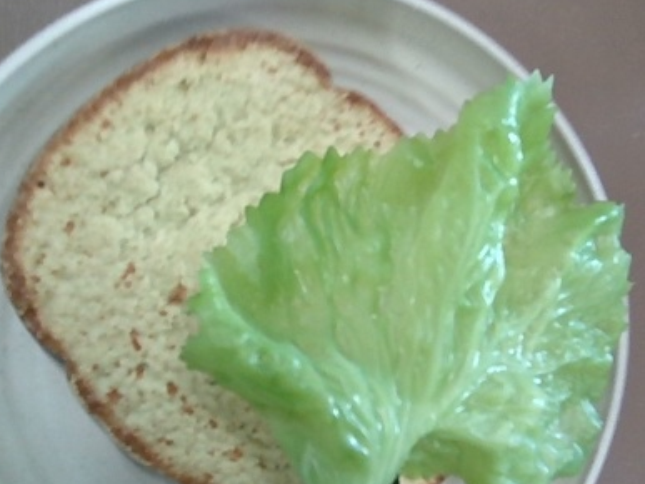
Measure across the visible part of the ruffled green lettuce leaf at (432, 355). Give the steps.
Physical size ~ 8.3 cm
Edge pixels: (274, 432), (628, 261)
Size in the image = sqrt((628 - 274)**2 + (432 - 261)**2) = 393 px
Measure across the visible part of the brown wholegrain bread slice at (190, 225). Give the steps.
Physical size ~ 11.1 cm
Edge pixels: (127, 451), (244, 33)
Size in the image = sqrt((244 - 127)**2 + (451 - 33)**2) = 434 px
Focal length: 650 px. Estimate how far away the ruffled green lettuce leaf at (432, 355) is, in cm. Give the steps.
Depth = focal length * physical size / size in the image = 650 * 8.3 / 393 = 13.7 cm
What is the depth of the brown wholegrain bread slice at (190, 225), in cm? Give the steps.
Depth = focal length * physical size / size in the image = 650 * 11.1 / 434 = 16.6 cm
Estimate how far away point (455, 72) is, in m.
0.197
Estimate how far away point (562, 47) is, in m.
0.231
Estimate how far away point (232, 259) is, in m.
0.128
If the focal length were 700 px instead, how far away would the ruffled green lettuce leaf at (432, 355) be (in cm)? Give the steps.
Depth = focal length * physical size / size in the image = 700 * 8.3 / 393 = 14.8 cm
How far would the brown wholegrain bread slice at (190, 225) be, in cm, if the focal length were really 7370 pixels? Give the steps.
Depth = focal length * physical size / size in the image = 7370 * 11.1 / 434 = 188.5 cm
